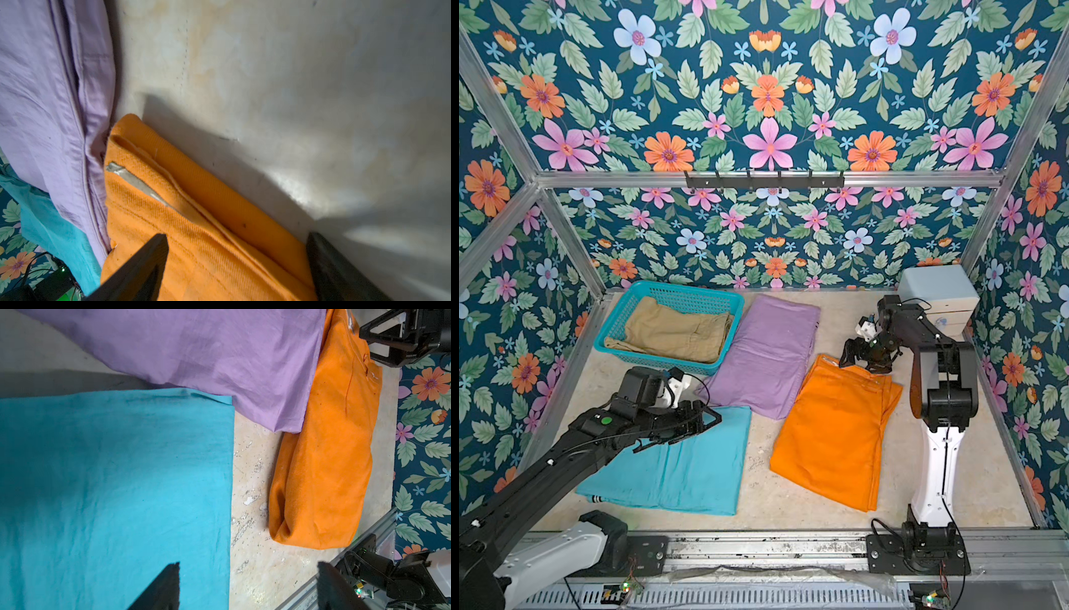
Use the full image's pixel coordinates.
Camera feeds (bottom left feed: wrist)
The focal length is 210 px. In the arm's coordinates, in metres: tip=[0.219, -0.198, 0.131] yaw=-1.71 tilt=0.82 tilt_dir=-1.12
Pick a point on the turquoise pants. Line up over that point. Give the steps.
Turquoise pants: pixel (93, 478)
Where the gripper would land: (173, 517)
Offset right in the image ≈ -0.050 m
Offset up in the image ≈ 0.035 m
Image right, in the arm's axes = (cos(yaw), sin(yaw)) = (cos(-1.71), sin(-1.71)) = (-0.139, -0.990)
Image up, in the arm's axes = (-sin(yaw), cos(yaw)) = (0.990, -0.139)
Move = offset right × image right + offset up × image up = -0.050 × (-0.139, -0.990) + 0.035 × (0.990, -0.139) = (0.042, 0.045) m
New position = tip + move = (0.219, -0.198) + (0.042, 0.045) = (0.261, -0.153) m
Distance to move = √(0.042² + 0.045²) = 0.062 m
Lined up before the move (within 0.02 m)? 0.062 ≥ 0.02, so no
